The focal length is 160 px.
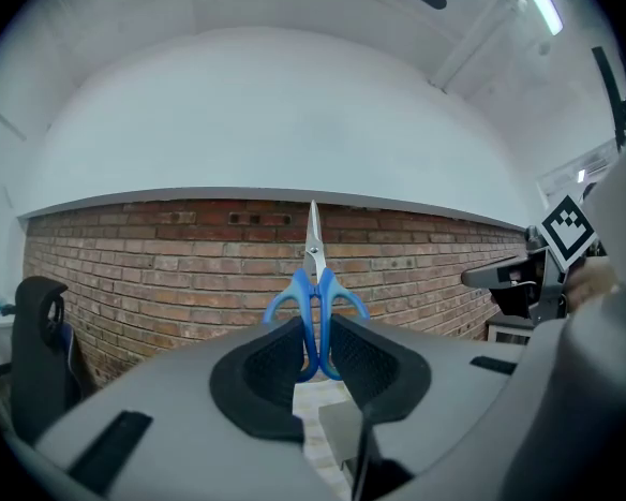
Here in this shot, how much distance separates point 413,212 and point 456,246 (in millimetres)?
367

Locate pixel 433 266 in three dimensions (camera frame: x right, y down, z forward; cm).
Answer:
(59.8, 8.7, 70.1)

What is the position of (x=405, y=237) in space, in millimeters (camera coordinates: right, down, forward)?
(427, -55, 687)

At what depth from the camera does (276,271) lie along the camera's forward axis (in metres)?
0.567

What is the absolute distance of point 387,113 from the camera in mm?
614

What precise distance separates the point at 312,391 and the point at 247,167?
2.558 ft

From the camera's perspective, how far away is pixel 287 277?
0.572 meters

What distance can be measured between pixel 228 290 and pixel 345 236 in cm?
48.0

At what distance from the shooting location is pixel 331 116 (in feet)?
1.753

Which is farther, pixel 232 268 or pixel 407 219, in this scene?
pixel 407 219

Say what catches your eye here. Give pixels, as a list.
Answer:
- brick wall [160, 279]
- scissors [314, 285]

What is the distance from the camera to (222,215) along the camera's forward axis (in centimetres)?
55.4

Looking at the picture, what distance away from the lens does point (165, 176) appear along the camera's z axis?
15.39 inches

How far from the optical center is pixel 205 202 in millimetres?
545

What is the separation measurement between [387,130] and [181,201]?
36.98 inches

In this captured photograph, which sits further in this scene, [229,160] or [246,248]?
[246,248]

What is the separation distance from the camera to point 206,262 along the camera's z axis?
1.723 feet

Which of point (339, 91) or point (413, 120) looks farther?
point (413, 120)
